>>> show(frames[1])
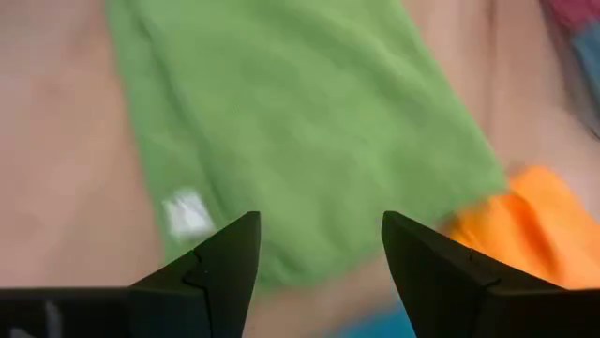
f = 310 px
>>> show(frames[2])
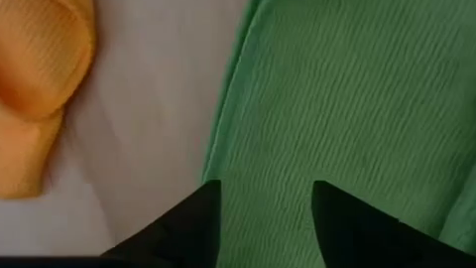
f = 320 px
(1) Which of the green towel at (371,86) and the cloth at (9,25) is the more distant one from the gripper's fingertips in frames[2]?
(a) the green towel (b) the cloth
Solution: (b)
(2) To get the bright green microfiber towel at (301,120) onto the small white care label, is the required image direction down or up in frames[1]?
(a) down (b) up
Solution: (a)
